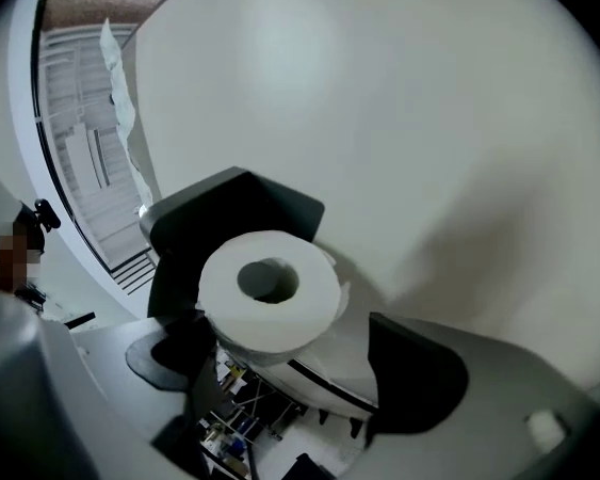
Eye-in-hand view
**Question:** How much more remote from the camera is the spot at pixel (204, 158) than the spot at pixel (378, 161)? Reply in plain English.
**Answer:** Relative to the camera, the spot at pixel (204, 158) is deeper than the spot at pixel (378, 161) by 7.7 cm.

